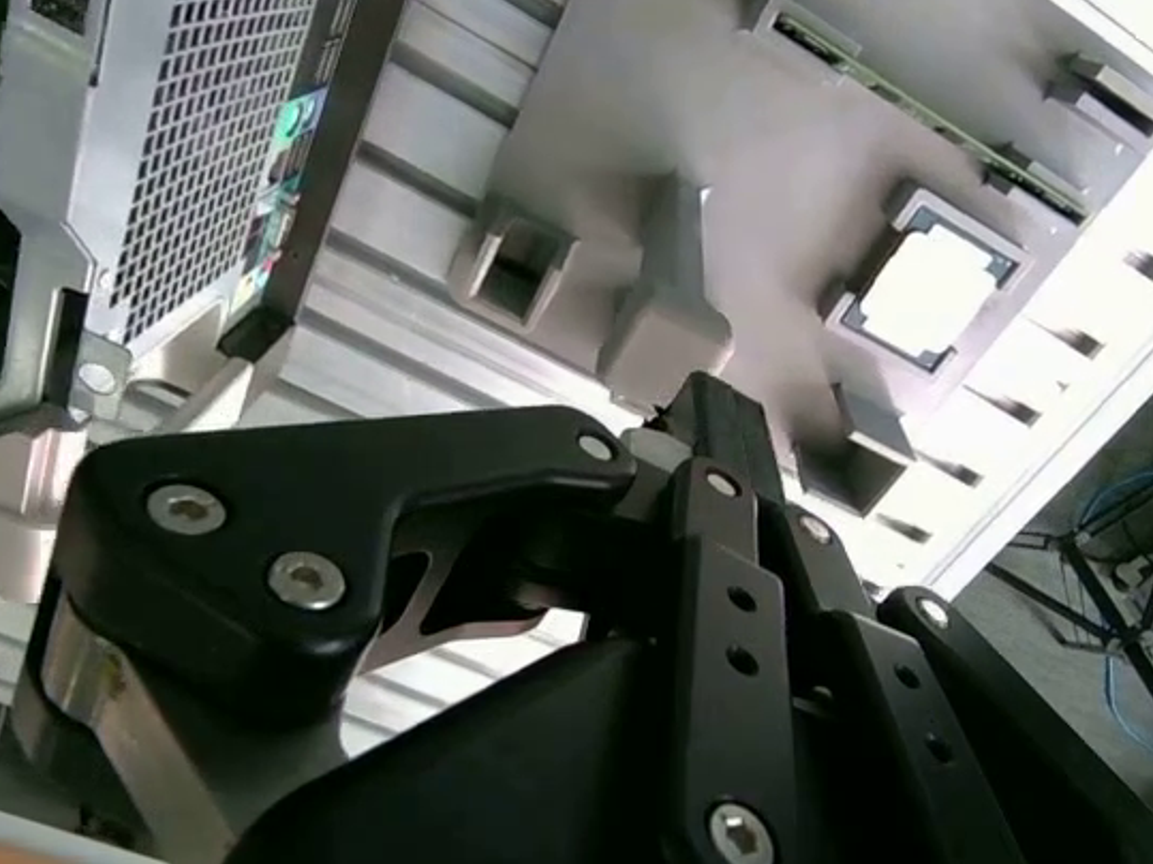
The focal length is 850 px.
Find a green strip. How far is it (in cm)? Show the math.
Position in the image: (824, 50)
Edge pixels: (776, 19), (1086, 218)
Span in the image = sqrt((1086 - 776)**2 + (218 - 19)**2) = 368 px
Actual span ~ 13.5 cm
Distance = focal length * actual span / span in the image = 850 * 13.5 / 368 = 31.2 cm
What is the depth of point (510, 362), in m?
0.384
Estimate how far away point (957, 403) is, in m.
0.389
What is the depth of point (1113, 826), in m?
0.087
